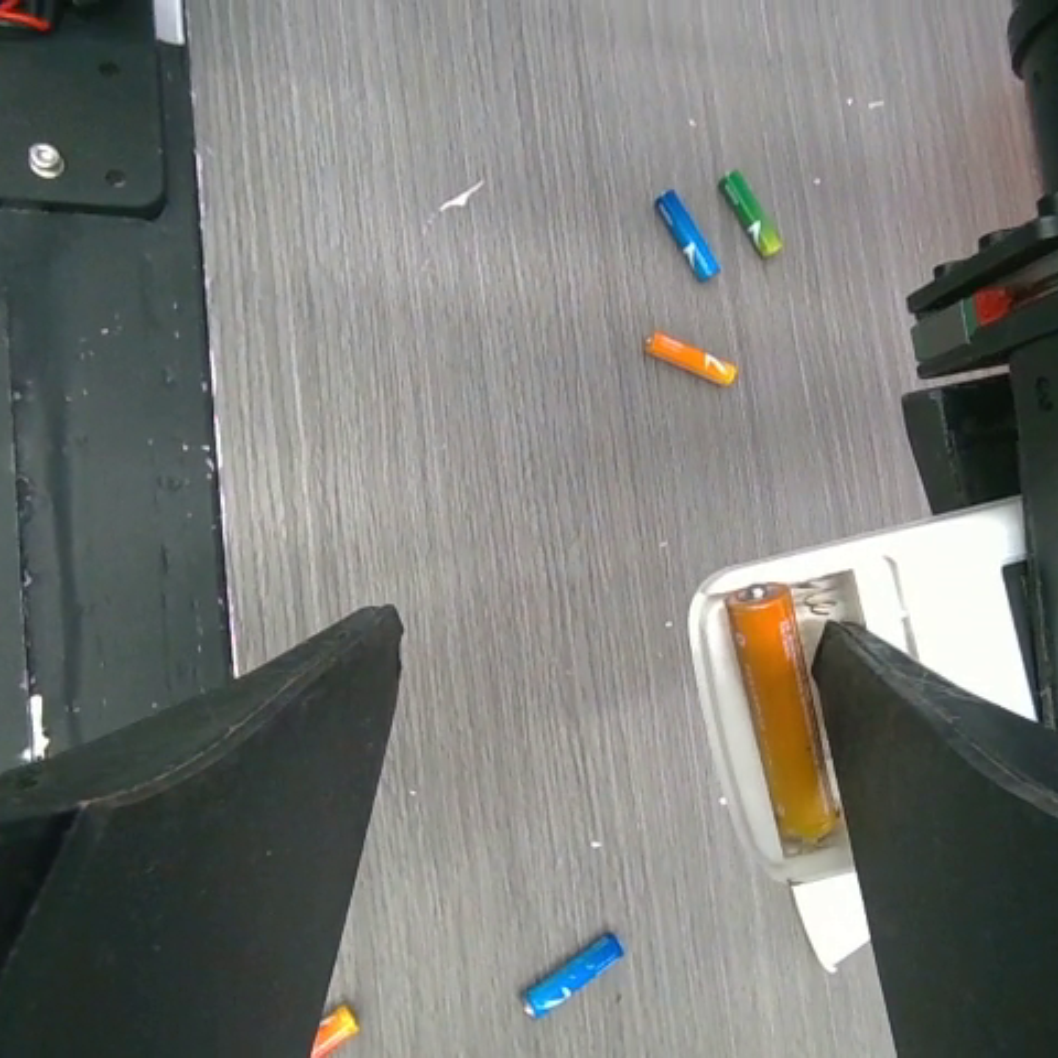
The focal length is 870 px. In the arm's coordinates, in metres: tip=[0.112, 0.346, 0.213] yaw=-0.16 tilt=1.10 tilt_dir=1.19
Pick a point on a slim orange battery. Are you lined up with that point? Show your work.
Slim orange battery: at (763, 607)
Where the gripper would land if lowered straight down: (409, 659)
Offset right in the image ≈ 0.018 m
Offset up in the image ≈ 0.003 m
Image right, in the arm's axes = (cos(yaw), sin(yaw)) = (cos(-0.16), sin(-0.16)) = (0.987, -0.159)
Image up, in the arm's axes = (-sin(yaw), cos(yaw)) = (0.159, 0.987)
Move = offset right × image right + offset up × image up = 0.018 × (0.987, -0.159) + 0.003 × (0.159, 0.987) = (0.018, 0.000) m
Target = tip + move = (0.112, 0.346) + (0.018, 0.000) = (0.130, 0.346) m
Distance to move = √(0.018² + 0.000²) = 0.018 m
Lined up (within 0.02 m)? 0.018 < 0.02, so yes
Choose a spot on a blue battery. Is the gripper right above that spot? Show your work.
Blue battery: at (671, 208)
Where the gripper would land if lowered straight down: (409, 659)
Offset right in the image ≈ 0.103 m
Offset up in the image ≈ 0.201 m
Image right, in the arm's axes = (cos(yaw), sin(yaw)) = (cos(-0.16), sin(-0.16)) = (0.987, -0.159)
Image up, in the arm's axes = (-sin(yaw), cos(yaw)) = (0.159, 0.987)
Move = offset right × image right + offset up × image up = 0.103 × (0.987, -0.159) + 0.201 × (0.159, 0.987) = (0.134, 0.182) m
Target = tip + move = (0.112, 0.346) + (0.134, 0.182) = (0.246, 0.528) m
Distance to move = √(0.134² + 0.182²) = 0.226 m
Lined up (within 0.02 m)? 0.226 ≥ 0.02, so no
